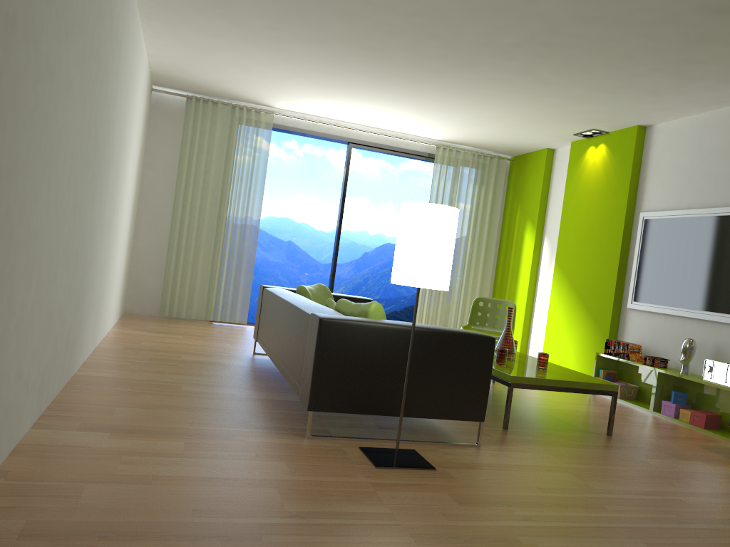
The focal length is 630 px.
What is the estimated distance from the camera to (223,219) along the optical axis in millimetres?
7434

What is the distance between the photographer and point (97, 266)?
173 inches

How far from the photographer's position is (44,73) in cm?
226

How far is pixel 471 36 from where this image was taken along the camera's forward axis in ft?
14.8

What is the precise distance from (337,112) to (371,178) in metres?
6.96

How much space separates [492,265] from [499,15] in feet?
15.9

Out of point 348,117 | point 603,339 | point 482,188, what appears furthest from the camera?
point 482,188

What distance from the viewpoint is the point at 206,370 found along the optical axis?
183 inches

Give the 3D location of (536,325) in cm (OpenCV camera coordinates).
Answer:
(208, 64, 767)

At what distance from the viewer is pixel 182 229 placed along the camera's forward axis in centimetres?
734

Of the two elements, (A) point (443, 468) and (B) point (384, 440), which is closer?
(A) point (443, 468)

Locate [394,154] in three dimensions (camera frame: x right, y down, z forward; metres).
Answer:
(0.38, -1.54, 8.17)

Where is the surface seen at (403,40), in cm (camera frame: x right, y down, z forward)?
(29, -176, 476)

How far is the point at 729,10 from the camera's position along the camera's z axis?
3610 millimetres

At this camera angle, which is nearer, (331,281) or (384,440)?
(384,440)

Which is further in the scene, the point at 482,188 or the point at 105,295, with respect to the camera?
the point at 482,188

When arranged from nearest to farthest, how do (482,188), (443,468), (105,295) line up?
(443,468)
(105,295)
(482,188)

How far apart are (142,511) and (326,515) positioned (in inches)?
25.0

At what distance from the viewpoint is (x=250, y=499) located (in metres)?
2.34

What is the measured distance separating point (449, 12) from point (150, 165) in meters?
4.41

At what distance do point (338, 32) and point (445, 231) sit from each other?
251 cm

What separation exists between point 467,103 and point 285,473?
15.0ft

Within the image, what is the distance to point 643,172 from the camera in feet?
20.3
